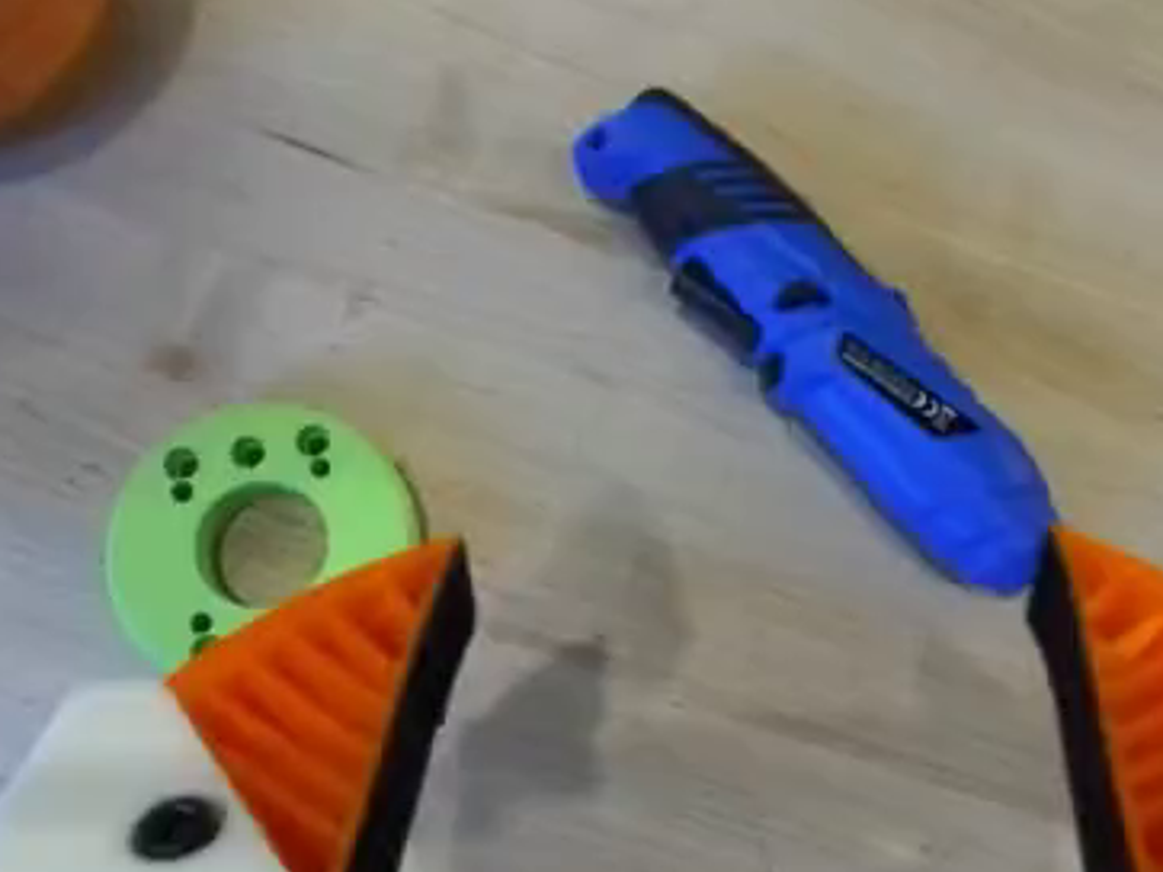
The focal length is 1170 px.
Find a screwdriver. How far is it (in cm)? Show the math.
Pixel: (808, 347)
Edges: (767, 399), (885, 286)
Size in pixels = sqrt((885 - 767)^2 + (399 - 286)^2) = 163 px
Physical size: about 5.2 cm
Distance = focal length * physical size / size in pixels = 1170 * 5.2 / 163 = 37.3 cm
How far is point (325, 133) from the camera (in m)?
0.401
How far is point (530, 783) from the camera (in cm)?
36.6
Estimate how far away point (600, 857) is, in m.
0.365
